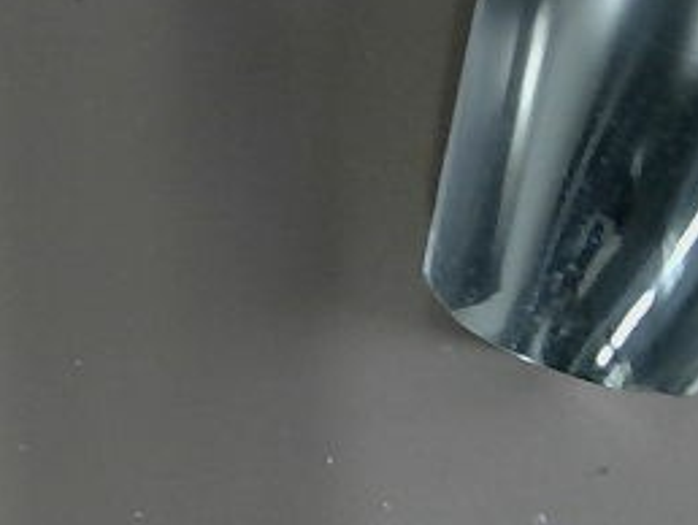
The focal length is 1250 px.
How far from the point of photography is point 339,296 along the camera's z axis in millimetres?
331

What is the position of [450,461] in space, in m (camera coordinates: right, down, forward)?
(0.026, 0.052, 0.333)

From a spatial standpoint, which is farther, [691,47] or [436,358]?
[436,358]

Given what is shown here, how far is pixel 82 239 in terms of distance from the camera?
0.33 meters

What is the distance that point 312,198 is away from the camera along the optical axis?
0.33 metres

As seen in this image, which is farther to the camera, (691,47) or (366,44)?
(366,44)

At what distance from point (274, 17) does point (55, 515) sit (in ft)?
0.49

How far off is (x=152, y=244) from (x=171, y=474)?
63 mm

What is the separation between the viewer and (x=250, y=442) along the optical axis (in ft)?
1.10

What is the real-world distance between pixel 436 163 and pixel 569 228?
42 mm

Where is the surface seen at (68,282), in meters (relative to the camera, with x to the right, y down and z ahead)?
(-0.076, 0.006, 0.335)

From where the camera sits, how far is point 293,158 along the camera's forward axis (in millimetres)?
328

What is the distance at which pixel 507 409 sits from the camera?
1.084 feet

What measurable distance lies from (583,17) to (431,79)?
49 mm

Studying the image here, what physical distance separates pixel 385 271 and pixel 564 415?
59 mm

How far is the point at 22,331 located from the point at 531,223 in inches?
5.51

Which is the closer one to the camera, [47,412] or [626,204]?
[626,204]

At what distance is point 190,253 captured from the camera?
1.090 ft

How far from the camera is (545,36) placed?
0.29m

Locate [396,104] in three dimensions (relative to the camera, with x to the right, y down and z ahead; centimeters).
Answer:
(1.2, -4.1, 32.5)

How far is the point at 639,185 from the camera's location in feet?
0.98
